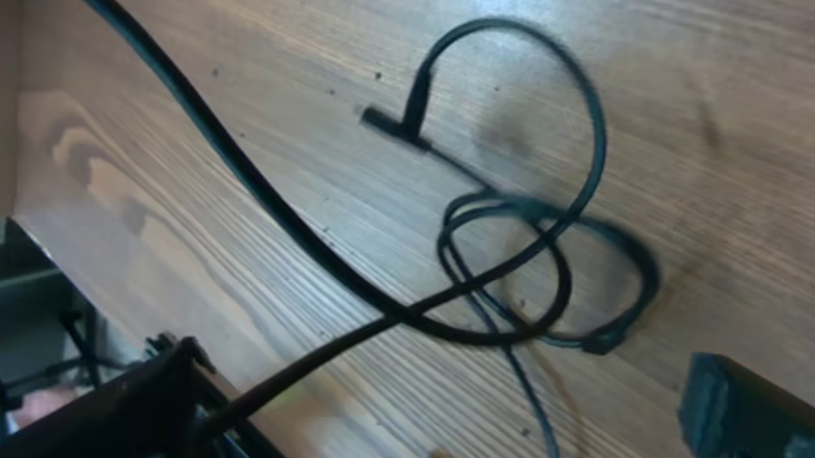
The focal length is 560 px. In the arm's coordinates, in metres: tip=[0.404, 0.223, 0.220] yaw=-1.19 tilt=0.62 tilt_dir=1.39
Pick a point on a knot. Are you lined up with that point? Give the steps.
Knot: at (525, 255)
Where the gripper would land, going straight down: (680, 200)
Error right in the image ≈ -0.089 m
Error up in the image ≈ -0.042 m
Image right, in the arm's axes = (cos(yaw), sin(yaw)) = (cos(-1.19), sin(-1.19)) = (0.372, -0.928)
Image up, in the arm's axes = (-sin(yaw), cos(yaw)) = (0.928, 0.372)
Move = error right × image right + error up × image up = -0.089 × (0.372, -0.928) + (-0.042) × (0.928, 0.372) = (-0.072, 0.067) m
Target = tip + move = (0.404, 0.223) + (-0.072, 0.067) = (0.332, 0.290) m
Distance to move = √((-0.072)² + 0.067²) = 0.098 m
Lined up (within 0.02 m)? 0.098 ≥ 0.02, so no
